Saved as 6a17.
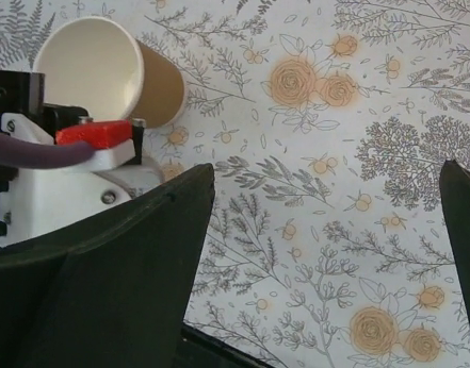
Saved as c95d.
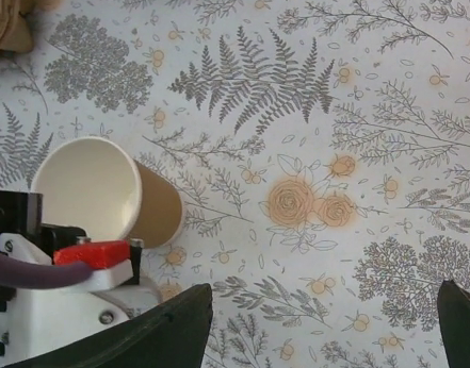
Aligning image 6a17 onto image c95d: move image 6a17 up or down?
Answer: down
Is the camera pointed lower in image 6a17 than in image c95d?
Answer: yes
